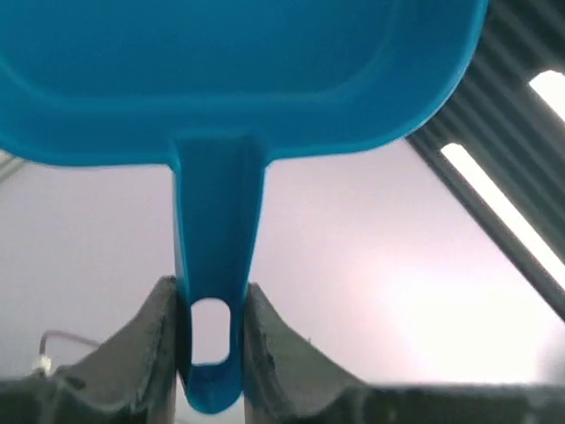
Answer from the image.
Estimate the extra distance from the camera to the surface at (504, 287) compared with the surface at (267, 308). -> Looks like 91.3 centimeters.
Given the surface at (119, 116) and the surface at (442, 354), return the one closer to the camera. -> Pretty sure it's the surface at (119, 116).
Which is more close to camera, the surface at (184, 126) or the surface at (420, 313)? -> The surface at (184, 126) is closest.
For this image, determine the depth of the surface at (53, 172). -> About 94.2 centimeters.
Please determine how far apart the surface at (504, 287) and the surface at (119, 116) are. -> Looks like 104.4 centimeters.
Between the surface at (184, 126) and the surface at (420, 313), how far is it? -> They're about 94.7 centimeters apart.
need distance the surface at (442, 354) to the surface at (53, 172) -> Around 83.9 centimeters, point to point.
